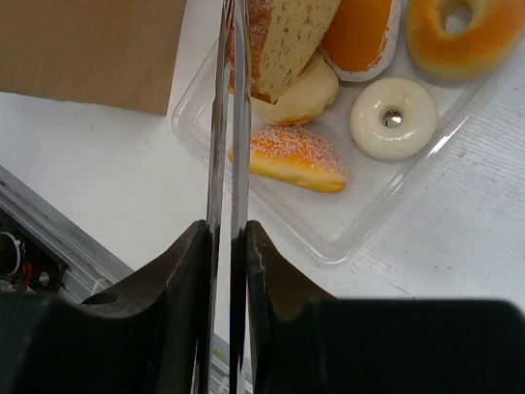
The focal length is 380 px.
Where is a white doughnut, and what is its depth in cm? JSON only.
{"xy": [391, 94], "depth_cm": 30.9}
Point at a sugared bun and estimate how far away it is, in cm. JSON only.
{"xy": [288, 154], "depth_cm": 32.3}
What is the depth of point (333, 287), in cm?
37.1
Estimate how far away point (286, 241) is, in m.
0.392
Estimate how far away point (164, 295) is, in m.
0.077
